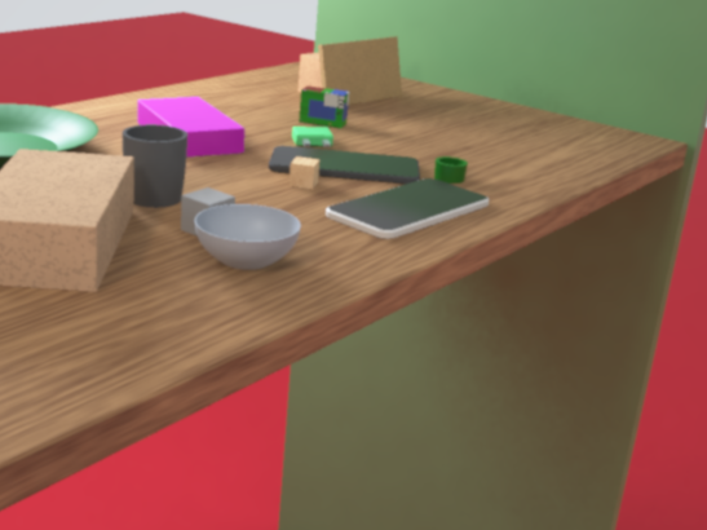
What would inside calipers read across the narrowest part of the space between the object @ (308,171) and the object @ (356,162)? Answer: 1.4 cm
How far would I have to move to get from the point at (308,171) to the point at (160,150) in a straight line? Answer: 16.1 cm
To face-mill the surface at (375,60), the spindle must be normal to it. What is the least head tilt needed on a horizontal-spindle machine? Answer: 14°
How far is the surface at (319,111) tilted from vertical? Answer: 0°
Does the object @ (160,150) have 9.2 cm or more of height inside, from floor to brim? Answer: no
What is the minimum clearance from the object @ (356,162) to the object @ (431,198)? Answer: 0.6 cm
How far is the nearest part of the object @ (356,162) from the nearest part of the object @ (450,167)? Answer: 1.5 cm
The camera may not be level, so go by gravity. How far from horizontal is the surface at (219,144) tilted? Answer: 90°
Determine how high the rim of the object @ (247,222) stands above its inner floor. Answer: 2.9 cm
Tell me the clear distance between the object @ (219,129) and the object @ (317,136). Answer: 6.7 cm
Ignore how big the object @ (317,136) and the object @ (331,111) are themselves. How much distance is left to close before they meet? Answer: 4.9 cm
